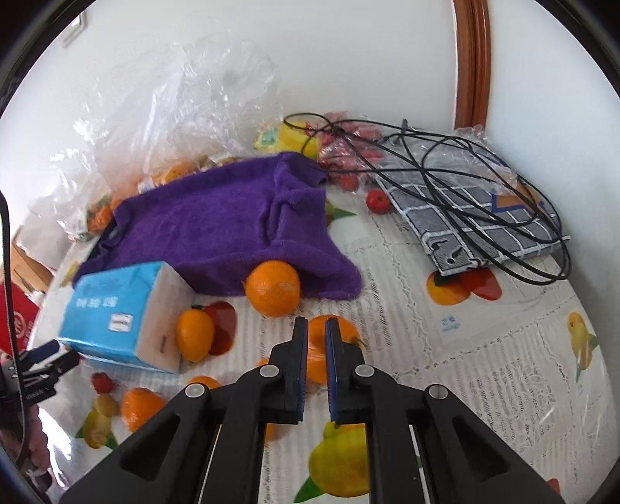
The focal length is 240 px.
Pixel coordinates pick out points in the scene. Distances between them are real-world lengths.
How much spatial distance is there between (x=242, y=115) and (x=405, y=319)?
318 mm

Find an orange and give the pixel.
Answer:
[319, 344]

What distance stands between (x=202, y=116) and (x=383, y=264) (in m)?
0.293

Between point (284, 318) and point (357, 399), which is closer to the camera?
point (357, 399)

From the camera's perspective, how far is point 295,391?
0.068m

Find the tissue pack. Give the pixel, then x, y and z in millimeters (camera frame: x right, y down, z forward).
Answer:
(120, 310), at (-150, 36, 138)

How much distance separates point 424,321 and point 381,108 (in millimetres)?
420

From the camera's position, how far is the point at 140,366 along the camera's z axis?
146 mm

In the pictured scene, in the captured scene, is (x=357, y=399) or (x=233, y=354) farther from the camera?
(x=233, y=354)

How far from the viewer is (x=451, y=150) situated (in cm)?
27.9

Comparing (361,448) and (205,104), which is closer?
(361,448)

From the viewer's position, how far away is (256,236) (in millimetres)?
248

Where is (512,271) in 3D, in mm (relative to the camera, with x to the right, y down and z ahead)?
(196, 7, 178)

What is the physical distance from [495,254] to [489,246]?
0.035 feet

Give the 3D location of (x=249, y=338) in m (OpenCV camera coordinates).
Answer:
(-0.052, 0.060, 0.180)

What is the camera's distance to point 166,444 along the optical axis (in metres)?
0.043

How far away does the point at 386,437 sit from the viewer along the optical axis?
1.80 inches

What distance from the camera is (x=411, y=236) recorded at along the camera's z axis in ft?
0.745

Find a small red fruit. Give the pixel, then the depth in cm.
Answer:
[378, 202], 25.0 cm

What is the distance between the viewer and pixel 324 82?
349mm
